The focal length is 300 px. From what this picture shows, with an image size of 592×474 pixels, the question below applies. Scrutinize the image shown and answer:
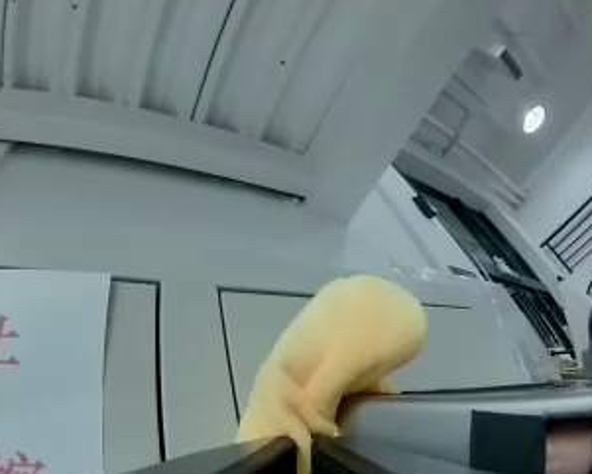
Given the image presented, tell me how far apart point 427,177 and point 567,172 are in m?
3.394

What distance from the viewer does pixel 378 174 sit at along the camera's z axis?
3.971 ft

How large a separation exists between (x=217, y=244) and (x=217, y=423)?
2.619ft

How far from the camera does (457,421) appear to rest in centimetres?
7.0

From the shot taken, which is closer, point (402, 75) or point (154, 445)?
point (154, 445)

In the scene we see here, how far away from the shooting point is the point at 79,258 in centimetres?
13.0

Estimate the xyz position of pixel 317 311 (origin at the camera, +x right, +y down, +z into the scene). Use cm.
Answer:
(0.8, 2.9, 11.3)

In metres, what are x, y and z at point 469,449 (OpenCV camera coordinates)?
(0.052, 0.061, 0.066)

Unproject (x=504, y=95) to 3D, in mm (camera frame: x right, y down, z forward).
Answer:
(3283, -2391, 4104)

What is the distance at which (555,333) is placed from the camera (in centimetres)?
277.3

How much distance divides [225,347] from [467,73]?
5.084m

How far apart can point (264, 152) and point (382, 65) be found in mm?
546

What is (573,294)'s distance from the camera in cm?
80.4

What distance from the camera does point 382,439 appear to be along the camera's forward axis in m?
0.083

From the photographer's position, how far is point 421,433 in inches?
2.99

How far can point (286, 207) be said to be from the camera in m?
1.208

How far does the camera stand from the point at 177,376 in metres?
0.111

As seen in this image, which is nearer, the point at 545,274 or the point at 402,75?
the point at 402,75

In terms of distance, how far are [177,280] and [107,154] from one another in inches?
41.76

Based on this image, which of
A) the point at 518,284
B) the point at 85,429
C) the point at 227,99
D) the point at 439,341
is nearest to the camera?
the point at 85,429

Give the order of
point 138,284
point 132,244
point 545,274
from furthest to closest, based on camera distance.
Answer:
point 545,274 → point 132,244 → point 138,284

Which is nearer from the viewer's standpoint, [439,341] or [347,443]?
[347,443]

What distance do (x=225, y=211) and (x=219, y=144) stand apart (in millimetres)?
273
